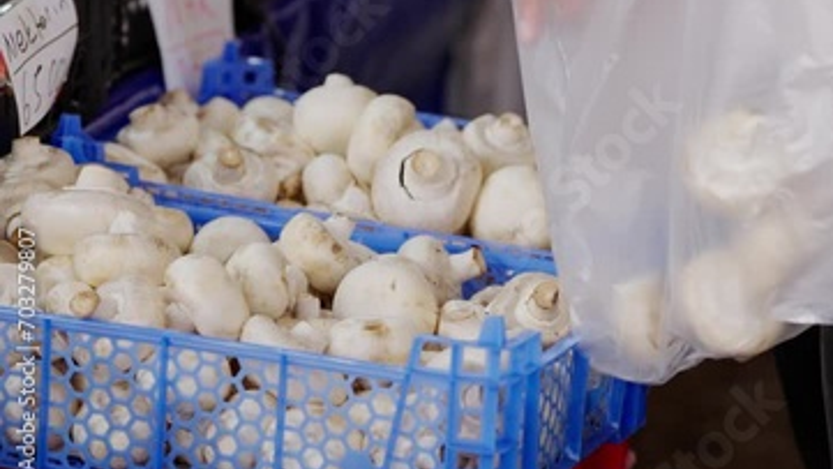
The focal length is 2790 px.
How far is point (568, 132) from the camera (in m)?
1.382
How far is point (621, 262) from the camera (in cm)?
137.6
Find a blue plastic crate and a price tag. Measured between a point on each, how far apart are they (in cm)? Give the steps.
Blue plastic crate: at (248, 88), depth ≈ 181.1 cm
Price tag: at (190, 17), depth ≈ 184.5 cm
Offset in the image plane ≈ 6.4 cm
Depth offset = 184.5 − 181.1 = 3.4 cm
Total distance = √(offset in the image plane² + depth offset²) = √(6.4² + 3.4²) = 7.2 cm
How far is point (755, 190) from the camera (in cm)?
133.0
